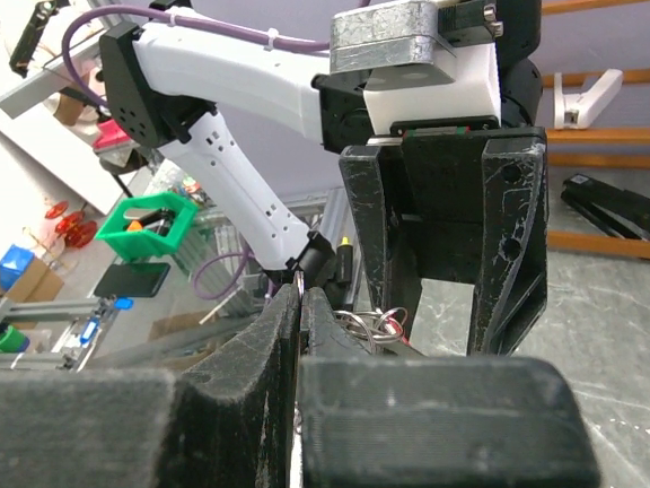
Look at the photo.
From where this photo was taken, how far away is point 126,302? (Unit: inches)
33.2 in from the camera.
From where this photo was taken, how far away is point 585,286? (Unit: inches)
21.9 in from the camera.
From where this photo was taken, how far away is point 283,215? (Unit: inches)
21.1 in from the camera.
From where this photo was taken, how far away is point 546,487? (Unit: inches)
1.2 in from the camera.
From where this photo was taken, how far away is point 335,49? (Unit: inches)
6.7 in from the camera.
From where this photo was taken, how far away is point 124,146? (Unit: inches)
58.0 in from the camera.
